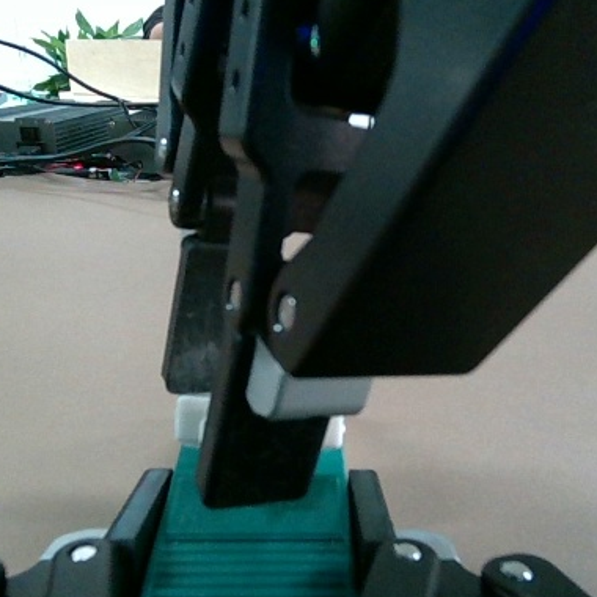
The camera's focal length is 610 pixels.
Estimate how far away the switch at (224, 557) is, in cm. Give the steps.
Real size ≈ 4.2 cm
Edges: (149, 559), (350, 555)
Apparent size = sqrt((350 - 149)^2 + (559 - 555)^2) = 201 px
Distance from the camera = focal length * real size / apparent size = 610 * 4.2 / 201 = 12.7 cm
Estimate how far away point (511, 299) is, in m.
0.085
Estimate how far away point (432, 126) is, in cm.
6.7
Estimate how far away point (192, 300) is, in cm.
14.7
